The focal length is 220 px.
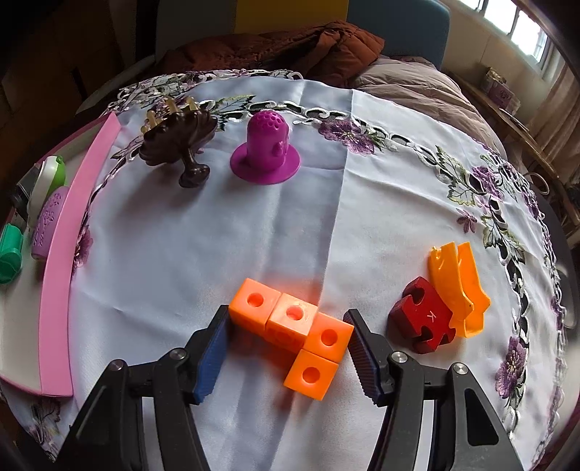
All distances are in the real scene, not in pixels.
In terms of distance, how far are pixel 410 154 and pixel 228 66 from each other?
46.3cm

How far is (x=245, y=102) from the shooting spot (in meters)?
0.213

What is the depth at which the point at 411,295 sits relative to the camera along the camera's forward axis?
123 mm

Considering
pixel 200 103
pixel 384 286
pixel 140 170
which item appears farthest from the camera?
pixel 200 103

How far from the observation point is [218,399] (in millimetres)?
96

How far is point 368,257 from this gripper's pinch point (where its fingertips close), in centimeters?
6.3

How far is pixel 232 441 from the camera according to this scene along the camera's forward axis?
0.084 metres

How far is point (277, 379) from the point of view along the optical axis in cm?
10.4

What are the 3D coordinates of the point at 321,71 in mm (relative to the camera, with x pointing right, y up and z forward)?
(73, 400, 367)

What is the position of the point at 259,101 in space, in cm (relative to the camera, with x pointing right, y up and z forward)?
(-3.4, 17.9, 21.6)

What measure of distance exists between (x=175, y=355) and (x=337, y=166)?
0.174 metres

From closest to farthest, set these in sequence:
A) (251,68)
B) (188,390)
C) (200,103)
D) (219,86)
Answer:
(188,390)
(200,103)
(219,86)
(251,68)

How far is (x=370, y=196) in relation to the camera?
0.531 ft

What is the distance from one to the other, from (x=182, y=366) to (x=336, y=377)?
3.16 inches

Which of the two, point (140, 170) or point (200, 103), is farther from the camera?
point (200, 103)

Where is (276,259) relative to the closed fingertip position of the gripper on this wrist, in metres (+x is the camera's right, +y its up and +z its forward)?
(-0.008, 0.033, 0.005)

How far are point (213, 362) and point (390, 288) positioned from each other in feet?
0.368

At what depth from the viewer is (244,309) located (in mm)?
103

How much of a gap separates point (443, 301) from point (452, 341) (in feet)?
0.105

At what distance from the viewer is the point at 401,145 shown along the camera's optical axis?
20.0cm

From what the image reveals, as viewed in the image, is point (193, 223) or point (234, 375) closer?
point (234, 375)

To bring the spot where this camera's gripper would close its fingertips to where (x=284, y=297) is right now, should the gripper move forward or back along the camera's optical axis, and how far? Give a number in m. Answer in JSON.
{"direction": "back", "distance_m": 0.022}

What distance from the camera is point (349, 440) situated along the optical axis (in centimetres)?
8.8

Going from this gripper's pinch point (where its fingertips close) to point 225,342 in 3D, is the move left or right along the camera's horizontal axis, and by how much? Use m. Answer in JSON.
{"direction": "left", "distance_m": 0.032}

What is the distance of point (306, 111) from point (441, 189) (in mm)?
165

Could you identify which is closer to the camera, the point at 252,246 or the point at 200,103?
the point at 252,246

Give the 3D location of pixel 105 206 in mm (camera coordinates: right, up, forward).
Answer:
(-155, 40, 139)
